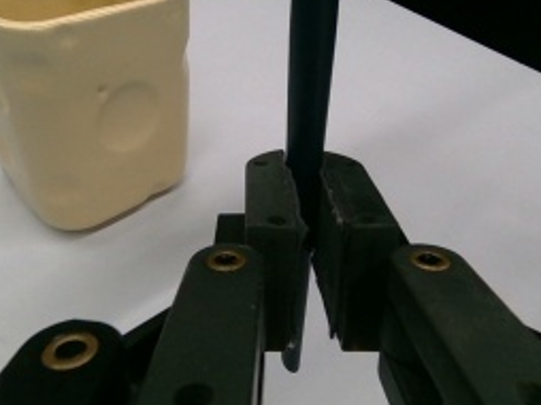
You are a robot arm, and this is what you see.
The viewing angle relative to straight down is 45 deg.
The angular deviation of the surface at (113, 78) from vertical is 0 deg.
